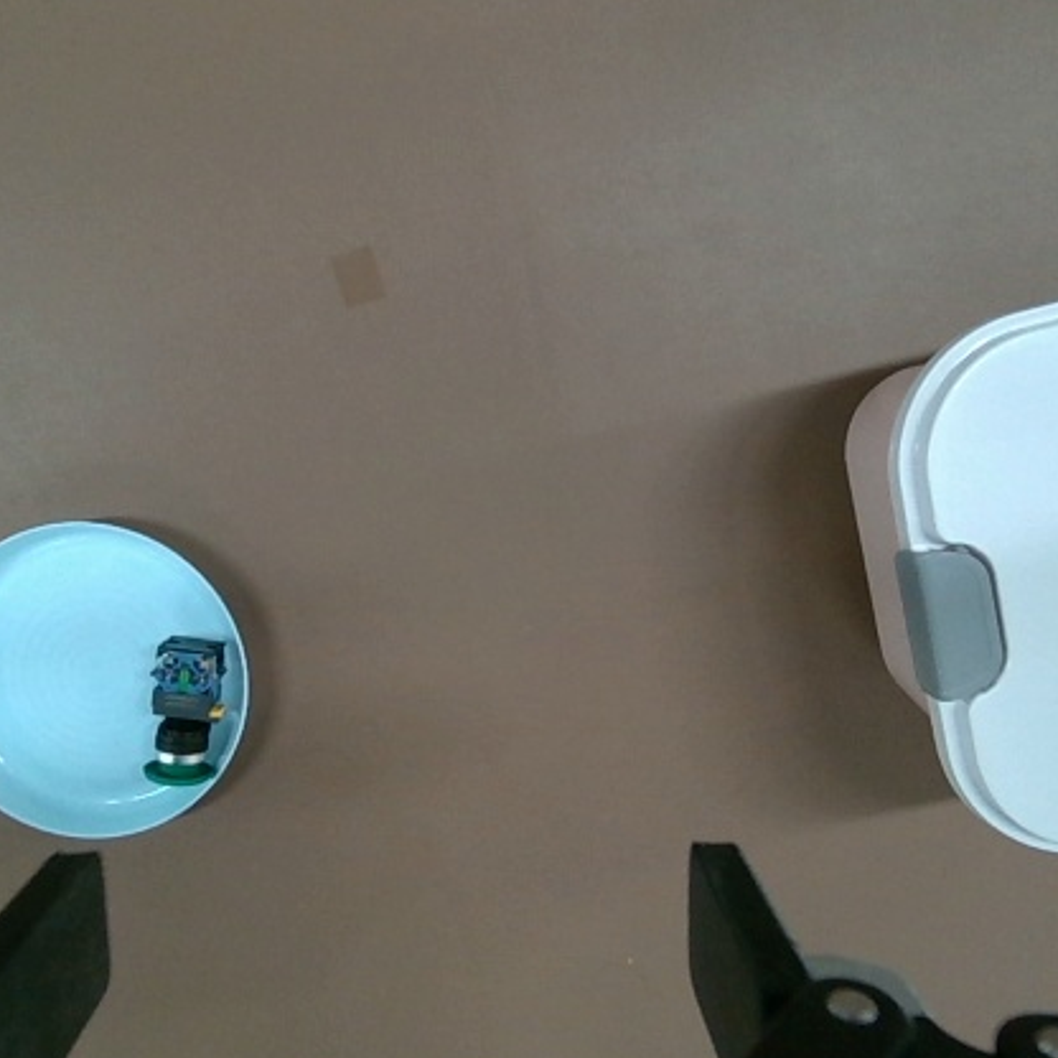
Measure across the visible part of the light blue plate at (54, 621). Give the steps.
Physical size ≈ 18.3 cm
Edges: (86, 522), (86, 838)
Size in the image = 838 − 522 = 316 px
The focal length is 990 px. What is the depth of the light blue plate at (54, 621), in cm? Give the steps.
Distance from the camera = focal length × physical size ÷ size in the image = 990 × 18.3 ÷ 316 = 57.3 cm
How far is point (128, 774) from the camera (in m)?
0.58
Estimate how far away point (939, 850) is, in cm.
57.8
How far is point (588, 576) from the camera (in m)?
0.56
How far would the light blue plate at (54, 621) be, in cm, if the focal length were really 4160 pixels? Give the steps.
Distance from the camera = focal length × physical size ÷ size in the image = 4160 × 18.3 ÷ 316 = 240.9 cm
